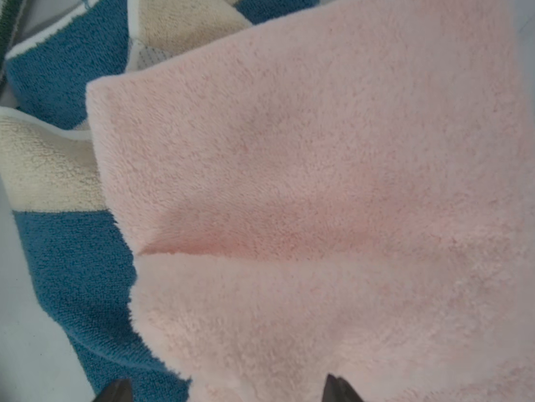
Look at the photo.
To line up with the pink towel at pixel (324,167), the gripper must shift right.
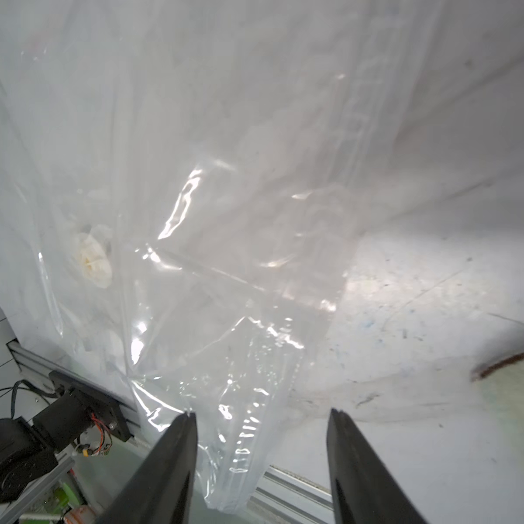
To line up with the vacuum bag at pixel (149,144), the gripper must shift left.
